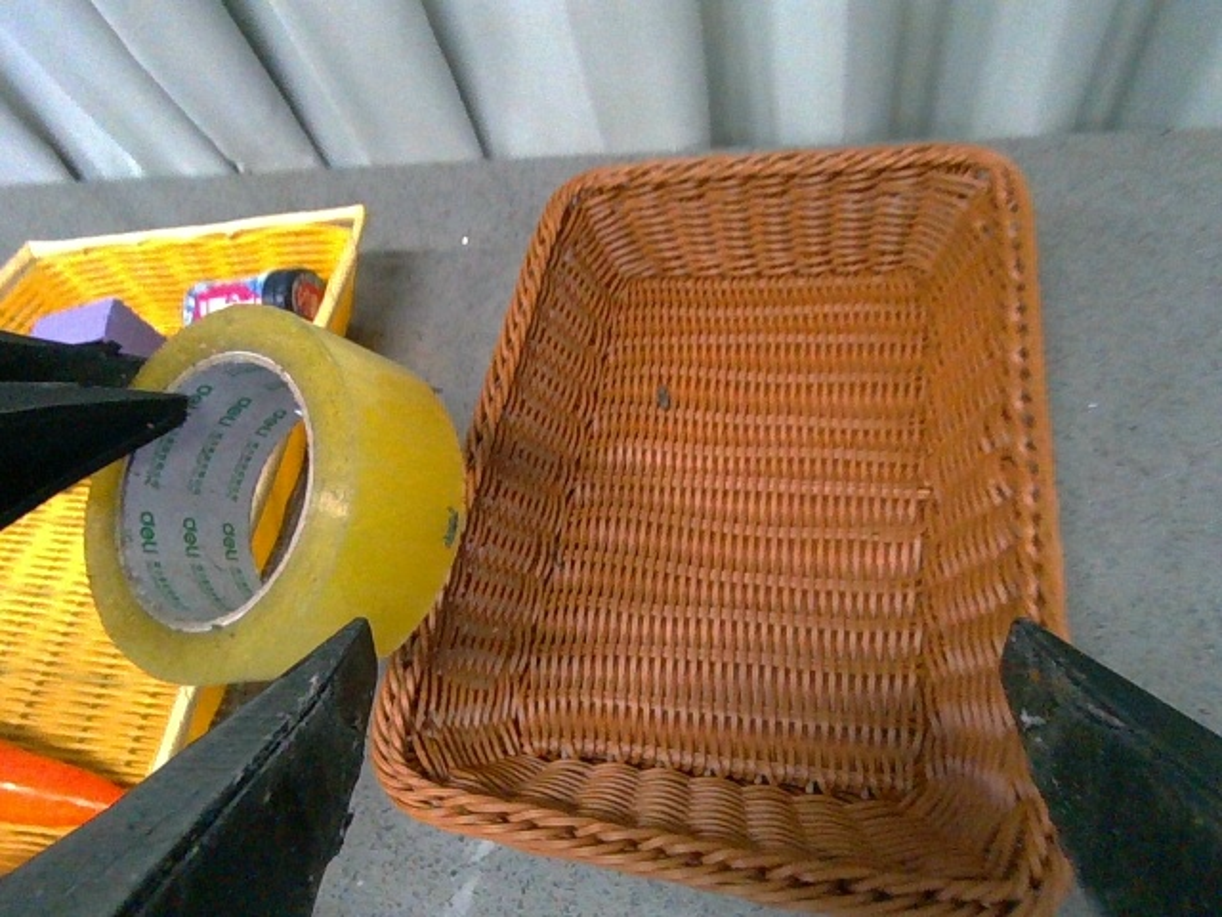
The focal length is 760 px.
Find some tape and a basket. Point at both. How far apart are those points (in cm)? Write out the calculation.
Tape: at (193, 602), depth ≈ 23.2 cm
Basket: at (701, 660), depth ≈ 32.9 cm
Gap across the image ≈ 17.2 cm
Depth gap = 32.9 - 23.2 = 9.7 cm
Total distance = sqrt(gap across the image^2 + depth gap^2) = sqrt(17.2^2 + 9.7^2) = 19.7 cm
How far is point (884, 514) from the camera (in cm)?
34.6
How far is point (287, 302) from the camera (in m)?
0.457
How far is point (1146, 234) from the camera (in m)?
0.413
